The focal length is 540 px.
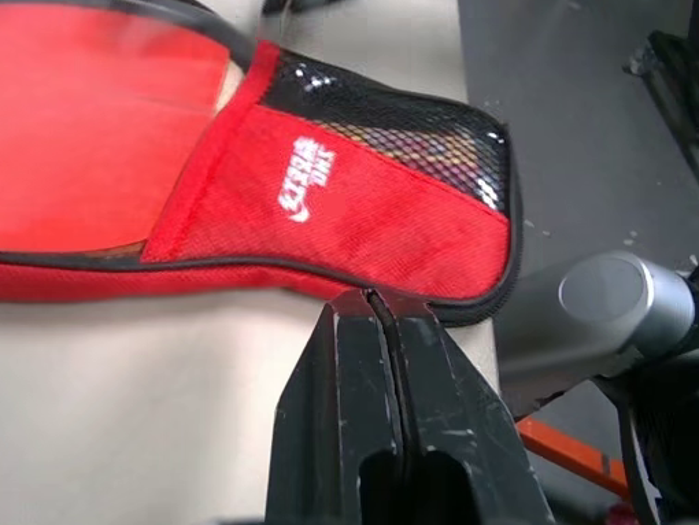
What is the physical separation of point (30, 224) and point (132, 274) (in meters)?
0.040

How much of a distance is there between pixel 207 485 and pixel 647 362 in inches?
11.39

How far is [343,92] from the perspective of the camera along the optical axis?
0.791 ft

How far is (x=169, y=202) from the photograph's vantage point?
0.606 ft

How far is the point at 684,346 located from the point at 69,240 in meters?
0.324

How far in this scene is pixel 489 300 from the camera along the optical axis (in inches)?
7.53

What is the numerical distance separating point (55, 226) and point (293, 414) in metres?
0.140

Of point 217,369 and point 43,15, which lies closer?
point 217,369

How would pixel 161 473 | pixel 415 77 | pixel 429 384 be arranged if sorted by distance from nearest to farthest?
pixel 429 384 < pixel 161 473 < pixel 415 77

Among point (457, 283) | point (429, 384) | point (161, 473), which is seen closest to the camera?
point (429, 384)

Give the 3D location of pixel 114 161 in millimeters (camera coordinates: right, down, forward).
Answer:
(-87, -38, 195)

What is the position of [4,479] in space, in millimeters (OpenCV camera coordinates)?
(-88, 56, 133)

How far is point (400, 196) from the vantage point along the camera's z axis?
21.0cm

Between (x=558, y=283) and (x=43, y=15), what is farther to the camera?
(x=558, y=283)

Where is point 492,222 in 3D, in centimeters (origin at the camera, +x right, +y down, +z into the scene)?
(5.6, -1.6, 21.4)

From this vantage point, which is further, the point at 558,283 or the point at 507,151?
the point at 558,283

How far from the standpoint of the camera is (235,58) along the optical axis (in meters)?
0.251

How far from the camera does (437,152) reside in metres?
0.231

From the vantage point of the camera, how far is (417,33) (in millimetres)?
313

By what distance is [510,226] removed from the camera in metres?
0.216

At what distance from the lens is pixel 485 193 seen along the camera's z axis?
22.3 centimetres

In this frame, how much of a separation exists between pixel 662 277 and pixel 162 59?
29.6cm

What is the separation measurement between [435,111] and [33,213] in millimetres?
170
